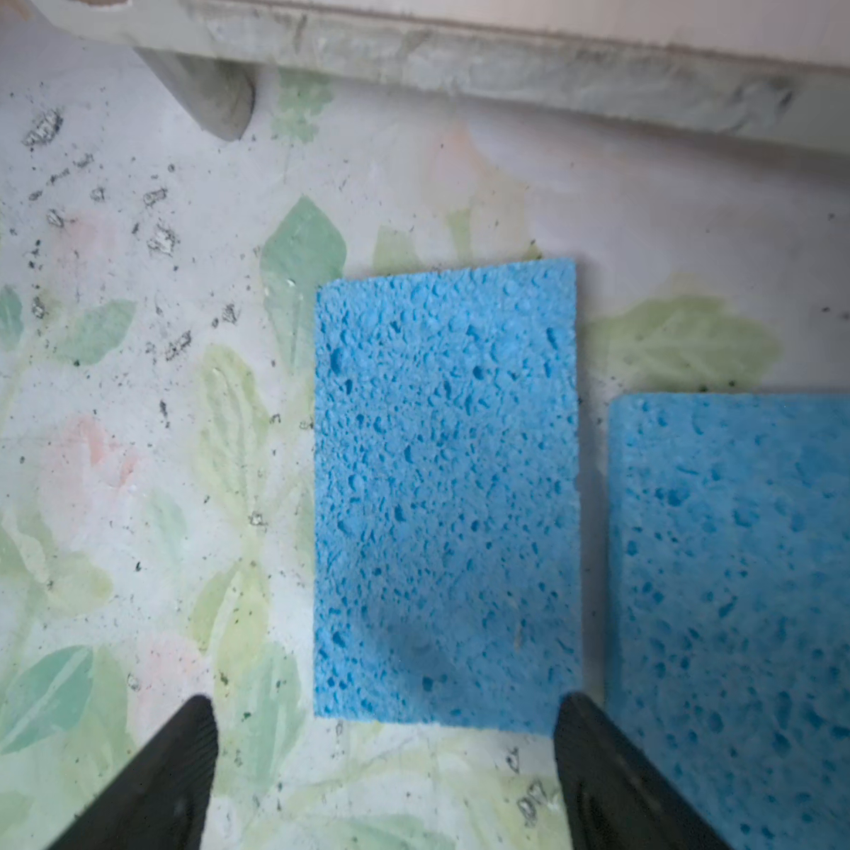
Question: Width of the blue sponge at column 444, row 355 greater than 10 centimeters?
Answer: No

